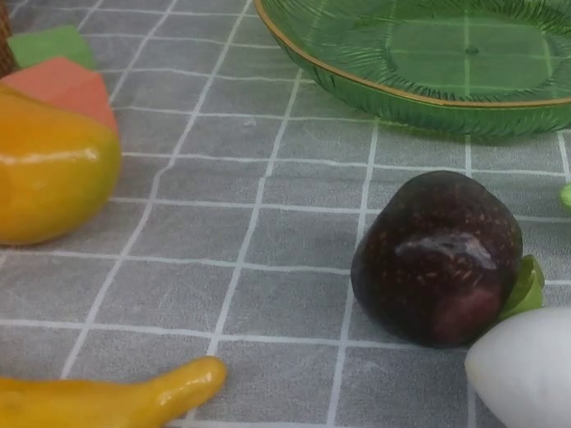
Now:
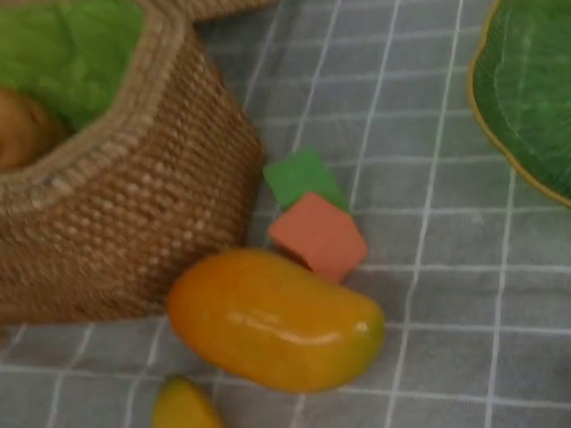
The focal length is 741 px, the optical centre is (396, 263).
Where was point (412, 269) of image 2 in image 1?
[169, 156]
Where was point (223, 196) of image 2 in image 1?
out of view
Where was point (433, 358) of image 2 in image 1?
[179, 228]
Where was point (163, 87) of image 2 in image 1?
out of view
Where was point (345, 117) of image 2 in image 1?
[119, 37]
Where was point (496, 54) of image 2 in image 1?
out of view
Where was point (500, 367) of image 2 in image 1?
[255, 238]
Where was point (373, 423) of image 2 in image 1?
[89, 283]
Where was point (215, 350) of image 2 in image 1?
out of view
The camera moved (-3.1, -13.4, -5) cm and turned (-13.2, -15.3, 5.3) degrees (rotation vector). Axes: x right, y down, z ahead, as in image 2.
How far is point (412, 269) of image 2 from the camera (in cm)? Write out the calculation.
Match in image 1: (169, 156)
Lens distortion: small
With the camera's turn undone = (169, 156) rotated by (13.2, 15.3, -5.3) degrees = (350, -6)
Parallax in y = -6 - 269 = -275 px
Pixels from centre = -6 - 263 = -269 px
Depth = (focal length * move down - pixels from centre * move ahead) / parallax = (741 * (-13.4) - (-269) * (-5)) / (-275) = (-9929.4 - 1345) / (-275) = -11274.4 / (-275) = 41.0 cm
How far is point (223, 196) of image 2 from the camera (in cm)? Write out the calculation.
Match in image 1: out of view, so can't triangulate
Depth by eye ~ 42.8 cm
